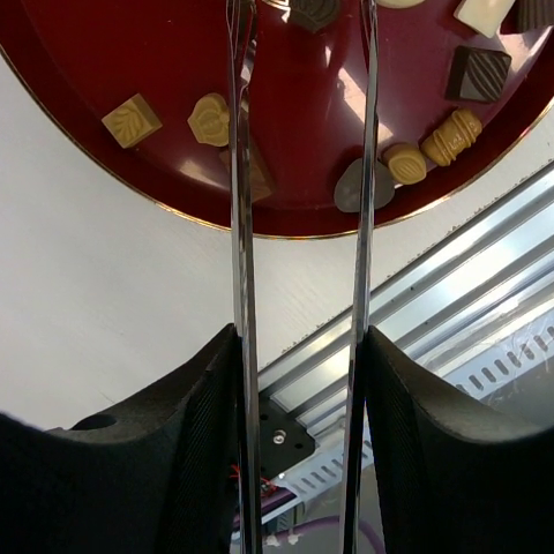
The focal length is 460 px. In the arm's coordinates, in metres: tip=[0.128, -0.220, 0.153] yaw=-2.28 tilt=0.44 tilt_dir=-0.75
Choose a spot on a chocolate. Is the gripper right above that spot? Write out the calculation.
Chocolate: pixel (479, 69)
Going straight down, the gripper lands at: (297, 216)
Error right in the picture ≈ 0.093 m
Error up in the picture ≈ 0.080 m
Picture right, in the arm's axes = (cos(yaw), sin(yaw)) = (cos(-2.28), sin(-2.28)) = (-0.651, -0.759)
Picture up, in the arm's axes = (-sin(yaw), cos(yaw)) = (0.759, -0.651)
Move = error right * picture right + error up * picture up = 0.093 * (-0.651, -0.759) + 0.080 * (0.759, -0.651) = (0.000, -0.123) m
Target = tip + move = (0.128, -0.220) + (0.000, -0.123) = (0.128, -0.343) m
Length of the move = sqrt(0.000^2 + (-0.123)^2) = 0.123 m
Lined up (within 0.02 m)? 0.123 >= 0.02, so no
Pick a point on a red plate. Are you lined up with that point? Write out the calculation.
Red plate: pixel (84, 54)
Going straight down, the gripper lands at: (297, 216)
Error right in the picture ≈ -0.110 m
Error up in the picture ≈ 0.087 m
Picture right, in the arm's axes = (cos(yaw), sin(yaw)) = (cos(-2.28), sin(-2.28)) = (-0.651, -0.759)
Picture up, in the arm's axes = (-sin(yaw), cos(yaw)) = (0.759, -0.651)
Move = error right * picture right + error up * picture up = -0.110 * (-0.651, -0.759) + 0.087 * (0.759, -0.651) = (0.138, 0.027) m
Target = tip + move = (0.128, -0.220) + (0.138, 0.027) = (0.266, -0.193) m
Length of the move = sqrt(0.138^2 + 0.027^2) = 0.141 m
Lined up (within 0.02 m)? 0.141 >= 0.02, so no
